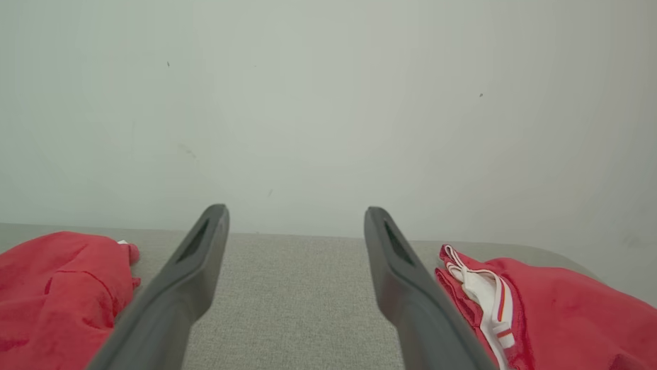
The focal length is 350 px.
Q: Looking at this photo, is the spot at pixel x=569, y=237 or the spot at pixel x=113, y=40 farther from where the picture was taken? Answer in a sentence.
A: Comparing how far the spot at pixel x=569, y=237 and the spot at pixel x=113, y=40 are from the camera, the farther is the spot at pixel x=569, y=237.
Q: Please give distance of the spot at pixel x=569, y=237 from the spot at pixel x=466, y=76. (Unit: mm) Answer in a sentence.
A: The spot at pixel x=569, y=237 and the spot at pixel x=466, y=76 sit about 381 millimeters from each other.
Q: Of the spot at pixel x=358, y=283 and the spot at pixel x=466, y=76, which is a longer way from the camera? Answer in a sentence.
A: Of the spot at pixel x=358, y=283 and the spot at pixel x=466, y=76, the camera is farther from the spot at pixel x=466, y=76.
Q: Compare the depth of the spot at pixel x=590, y=213 and the spot at pixel x=258, y=244; which is closer to the camera? Answer in a sentence.
A: From the camera's viewpoint, the closer of the spot at pixel x=590, y=213 and the spot at pixel x=258, y=244 is the spot at pixel x=258, y=244.
Q: Distance from camera to the spot at pixel x=466, y=71: does it exceed 300 millimeters? Answer yes or no.
A: yes
Q: What's the as-the-crow-flies distance from the spot at pixel x=590, y=213 to the spot at pixel x=466, y=71? (Unit: mm) Answer in a sentence.
A: The spot at pixel x=466, y=71 lies at a distance from the spot at pixel x=590, y=213 of about 368 millimeters.
